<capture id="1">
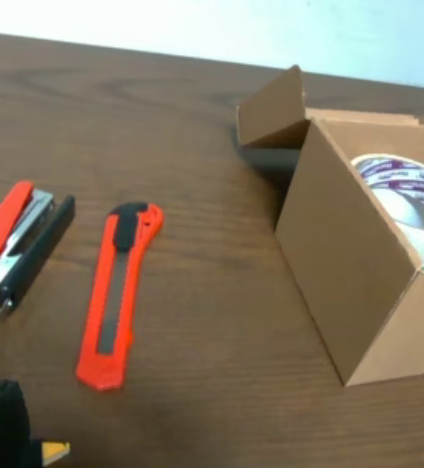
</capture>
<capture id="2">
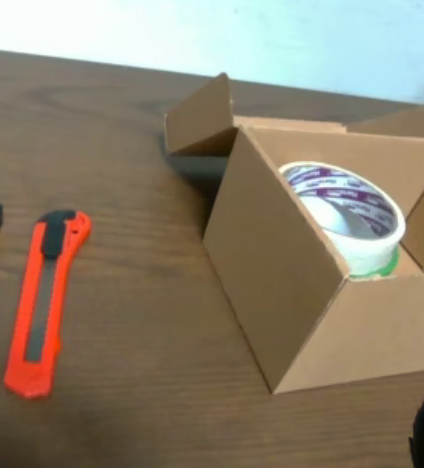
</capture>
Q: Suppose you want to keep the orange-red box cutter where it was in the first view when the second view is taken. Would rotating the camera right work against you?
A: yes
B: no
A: A
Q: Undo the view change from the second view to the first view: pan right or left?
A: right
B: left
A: A
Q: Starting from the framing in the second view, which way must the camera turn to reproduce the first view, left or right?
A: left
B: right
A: A
